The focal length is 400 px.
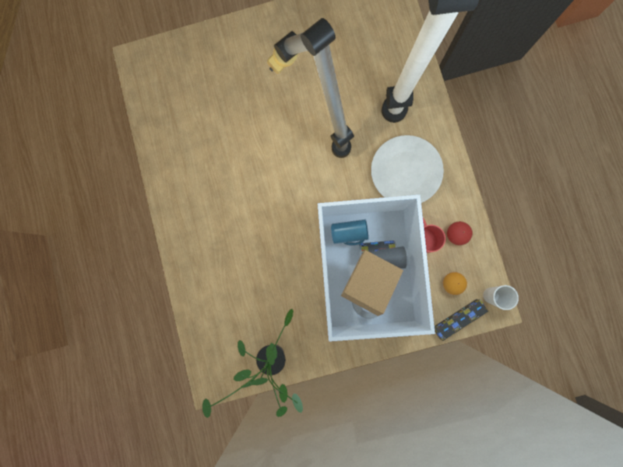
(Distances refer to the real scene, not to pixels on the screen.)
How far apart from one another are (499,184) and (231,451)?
194.3 cm

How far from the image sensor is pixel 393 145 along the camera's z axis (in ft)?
4.54

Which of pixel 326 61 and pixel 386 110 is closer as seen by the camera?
pixel 326 61

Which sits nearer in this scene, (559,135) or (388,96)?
(388,96)

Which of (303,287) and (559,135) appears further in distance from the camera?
(559,135)

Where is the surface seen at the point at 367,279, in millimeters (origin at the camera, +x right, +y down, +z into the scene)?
(163, 133, 1155)

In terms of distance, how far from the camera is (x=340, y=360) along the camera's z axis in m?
1.33

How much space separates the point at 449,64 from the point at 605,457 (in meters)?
1.90

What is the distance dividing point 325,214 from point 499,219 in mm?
1386

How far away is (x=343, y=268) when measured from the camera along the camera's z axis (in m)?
1.36

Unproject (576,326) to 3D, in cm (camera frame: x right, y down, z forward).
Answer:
(146.4, 51.4, 218.3)

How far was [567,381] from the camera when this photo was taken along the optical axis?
7.076ft

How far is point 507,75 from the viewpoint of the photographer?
234.0 centimetres

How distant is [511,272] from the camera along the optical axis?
2.23 meters

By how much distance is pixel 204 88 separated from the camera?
1455mm

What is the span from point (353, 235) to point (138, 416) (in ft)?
6.00

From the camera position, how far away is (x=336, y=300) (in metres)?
1.35
